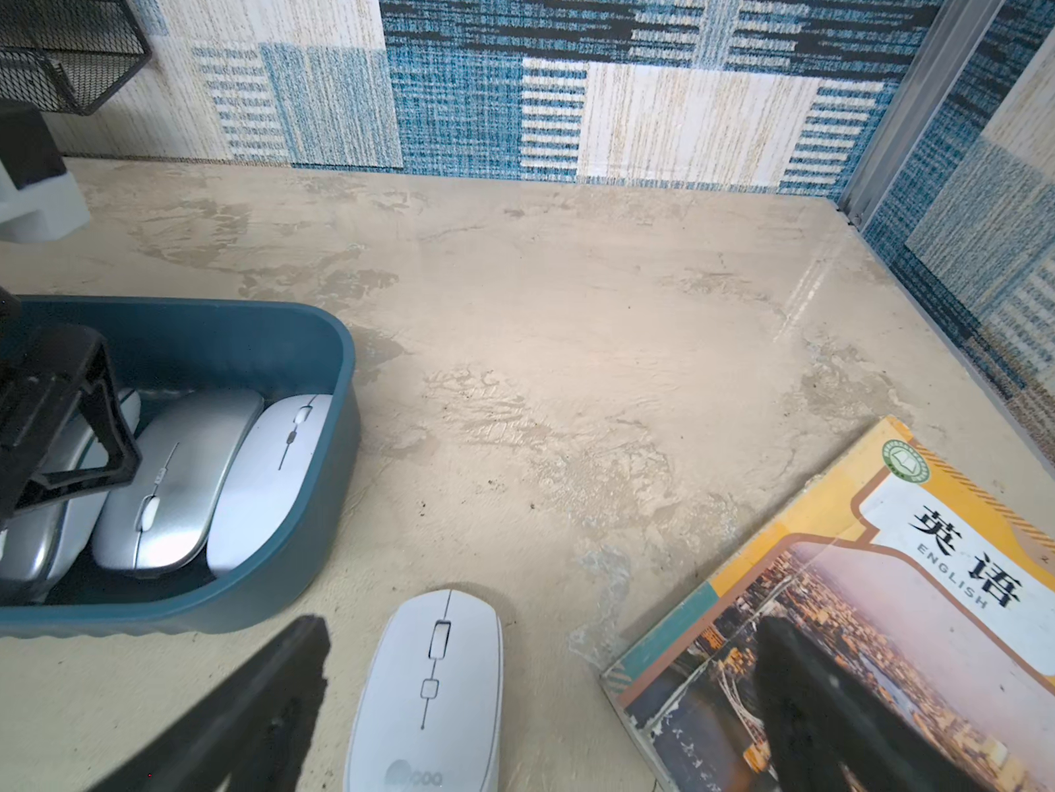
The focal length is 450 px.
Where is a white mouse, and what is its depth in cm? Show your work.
Location: (427, 719)
Edge pixels: (364, 689), (501, 695)
Size in the image = sqrt((501 - 364)^2 + (695 - 689)^2) = 137 px
Actual size: about 5.7 cm
Depth = focal length * actual size / size in the image = 450 * 5.7 / 137 = 18.7 cm
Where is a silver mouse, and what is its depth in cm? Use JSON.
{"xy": [155, 515], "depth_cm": 22.2}
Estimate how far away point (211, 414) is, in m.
0.26
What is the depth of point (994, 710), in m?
0.20
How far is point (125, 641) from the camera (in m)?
0.21
